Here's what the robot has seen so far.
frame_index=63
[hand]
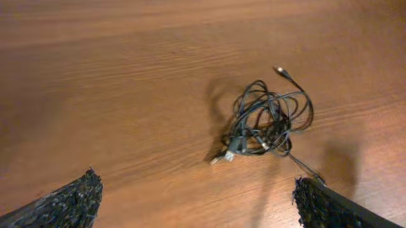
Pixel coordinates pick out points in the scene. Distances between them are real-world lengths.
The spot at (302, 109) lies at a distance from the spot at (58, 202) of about 41 cm.
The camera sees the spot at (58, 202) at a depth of 7 cm.
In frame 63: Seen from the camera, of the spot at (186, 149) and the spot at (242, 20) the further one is the spot at (242, 20).
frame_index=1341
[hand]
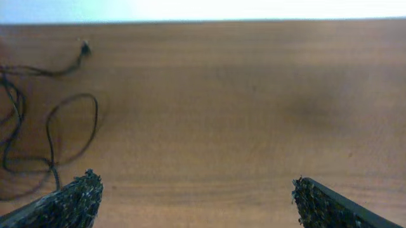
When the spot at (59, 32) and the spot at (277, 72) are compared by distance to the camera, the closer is the spot at (277, 72).
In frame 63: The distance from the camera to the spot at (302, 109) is 40 cm.
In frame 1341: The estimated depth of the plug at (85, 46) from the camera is 49 cm.
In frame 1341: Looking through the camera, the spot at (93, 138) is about 37 cm away.
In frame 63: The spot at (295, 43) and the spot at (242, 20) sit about 13 cm from each other.
